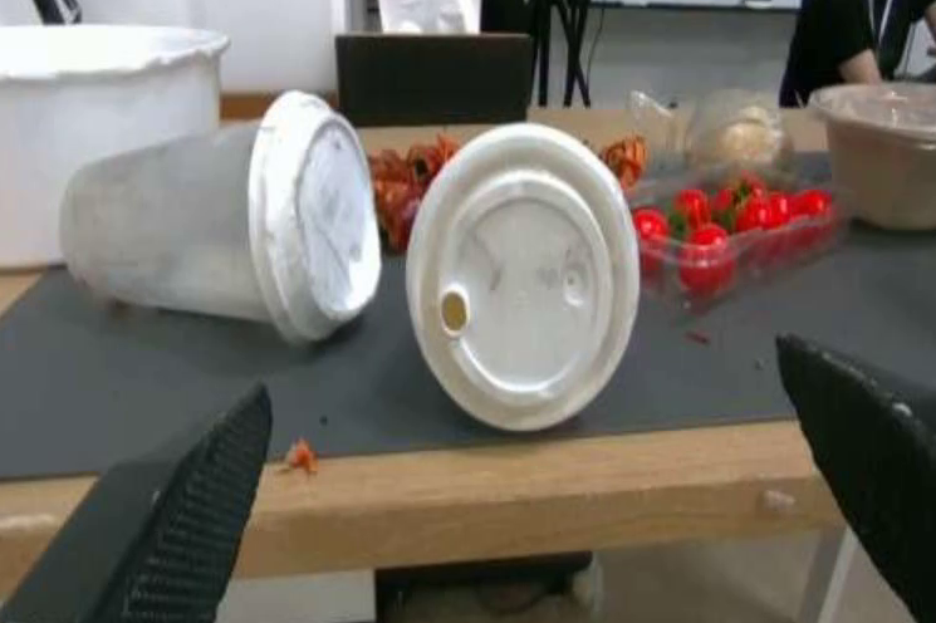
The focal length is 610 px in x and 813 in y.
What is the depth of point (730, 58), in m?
2.891
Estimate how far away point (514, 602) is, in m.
1.218
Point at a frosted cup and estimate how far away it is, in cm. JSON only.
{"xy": [238, 221], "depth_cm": 25.8}
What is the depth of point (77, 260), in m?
0.314
